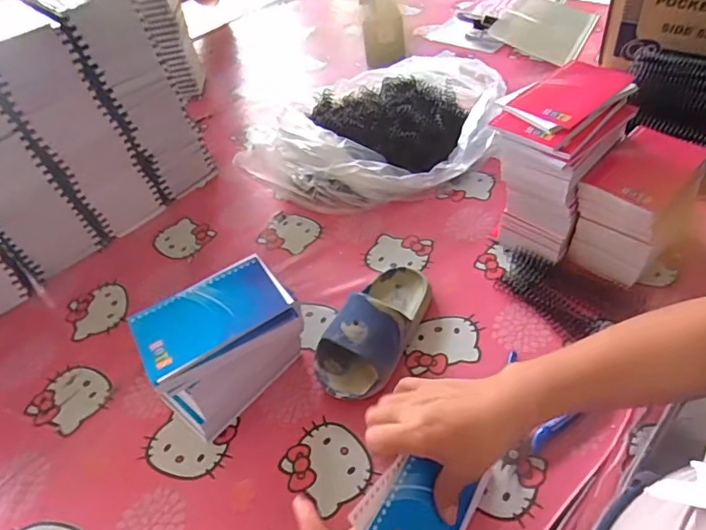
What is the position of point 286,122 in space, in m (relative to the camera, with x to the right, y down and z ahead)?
(-0.098, -0.211, 0.757)

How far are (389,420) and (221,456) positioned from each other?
19.8cm

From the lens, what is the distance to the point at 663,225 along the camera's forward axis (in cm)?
50.1

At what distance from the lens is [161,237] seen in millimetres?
743

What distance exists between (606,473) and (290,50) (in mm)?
1107

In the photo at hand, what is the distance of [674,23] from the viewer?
0.777 m

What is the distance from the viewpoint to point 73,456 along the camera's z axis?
0.521 metres

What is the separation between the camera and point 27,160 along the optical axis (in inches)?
24.76

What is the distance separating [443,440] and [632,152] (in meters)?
0.393

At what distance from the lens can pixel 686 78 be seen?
27.42 inches

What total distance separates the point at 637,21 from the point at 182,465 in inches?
36.40

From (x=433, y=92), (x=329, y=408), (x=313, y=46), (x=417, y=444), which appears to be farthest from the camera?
(x=313, y=46)

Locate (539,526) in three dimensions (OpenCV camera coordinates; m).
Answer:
(0.155, 0.216, 0.412)

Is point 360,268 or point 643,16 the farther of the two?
point 643,16

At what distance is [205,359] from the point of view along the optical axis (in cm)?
44.6

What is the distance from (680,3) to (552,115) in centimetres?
45.8

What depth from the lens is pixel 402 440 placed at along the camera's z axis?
375 mm

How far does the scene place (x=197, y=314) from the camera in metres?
0.478

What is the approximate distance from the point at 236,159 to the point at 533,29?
72.5 cm

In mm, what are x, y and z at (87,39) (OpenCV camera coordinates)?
(-318, -271, 625)

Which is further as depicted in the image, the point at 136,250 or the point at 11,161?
the point at 136,250

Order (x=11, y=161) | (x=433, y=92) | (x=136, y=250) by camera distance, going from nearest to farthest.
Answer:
(x=11, y=161) → (x=136, y=250) → (x=433, y=92)

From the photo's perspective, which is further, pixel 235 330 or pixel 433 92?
pixel 433 92
